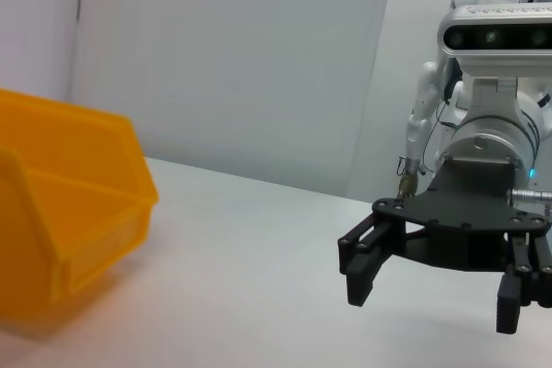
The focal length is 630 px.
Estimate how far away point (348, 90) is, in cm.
84.4
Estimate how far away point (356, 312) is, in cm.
51.0
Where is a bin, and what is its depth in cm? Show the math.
Pixel: (56, 205)
Endpoints: (59, 101), (59, 322)
Size in the image = 322 - 101 = 221 px
Physical size: about 17.5 cm
Distance from the camera = focal length * physical size / size in the image = 630 * 17.5 / 221 = 49.9 cm
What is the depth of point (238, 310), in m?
0.481
